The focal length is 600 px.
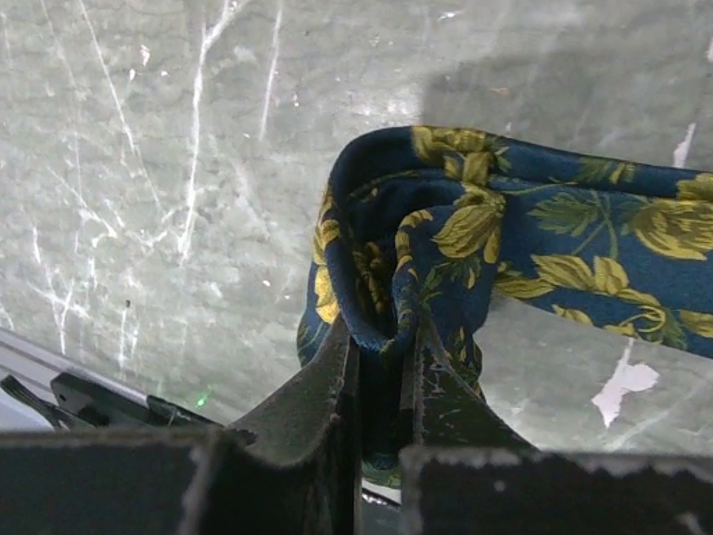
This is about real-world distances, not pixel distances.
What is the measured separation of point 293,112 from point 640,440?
0.170m

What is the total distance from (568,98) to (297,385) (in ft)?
0.368

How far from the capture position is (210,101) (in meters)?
0.228

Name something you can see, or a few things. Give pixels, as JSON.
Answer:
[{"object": "tie", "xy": [663, 219]}]

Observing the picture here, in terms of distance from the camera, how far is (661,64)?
0.142 metres

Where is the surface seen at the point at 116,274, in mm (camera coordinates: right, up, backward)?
(-124, -3, -326)

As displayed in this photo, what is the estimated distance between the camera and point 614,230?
0.160 meters

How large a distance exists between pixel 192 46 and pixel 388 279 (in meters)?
0.130

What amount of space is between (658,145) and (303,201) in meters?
0.128

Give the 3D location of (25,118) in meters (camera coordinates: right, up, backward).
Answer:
(-0.154, 0.070, -0.294)

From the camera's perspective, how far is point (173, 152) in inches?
9.98

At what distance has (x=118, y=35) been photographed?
0.769ft

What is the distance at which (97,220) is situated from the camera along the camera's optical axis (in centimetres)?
30.8

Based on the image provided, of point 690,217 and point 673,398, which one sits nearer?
point 690,217

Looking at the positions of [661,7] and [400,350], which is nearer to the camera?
[400,350]

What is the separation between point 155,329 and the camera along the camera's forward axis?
1.102 feet

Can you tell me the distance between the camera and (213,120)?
0.232 m

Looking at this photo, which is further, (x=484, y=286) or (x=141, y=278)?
(x=141, y=278)
